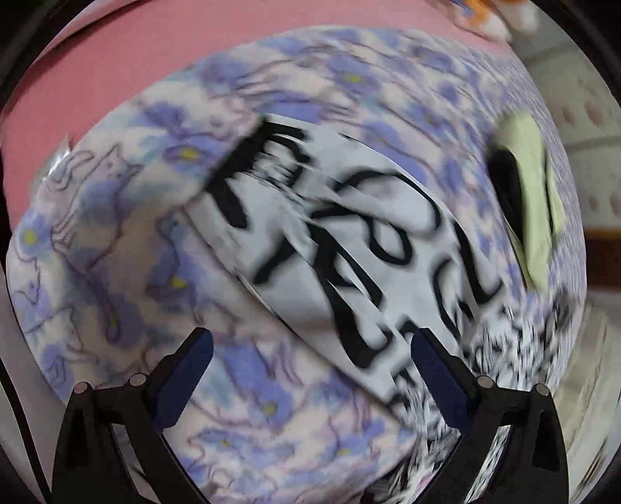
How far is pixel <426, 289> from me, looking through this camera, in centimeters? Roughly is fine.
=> 20
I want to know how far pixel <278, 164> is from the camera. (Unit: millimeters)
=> 162
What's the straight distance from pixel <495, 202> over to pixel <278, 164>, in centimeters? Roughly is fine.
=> 30
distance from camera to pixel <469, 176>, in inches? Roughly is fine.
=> 9
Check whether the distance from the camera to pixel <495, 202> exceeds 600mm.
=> No.
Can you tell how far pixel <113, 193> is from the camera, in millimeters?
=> 127
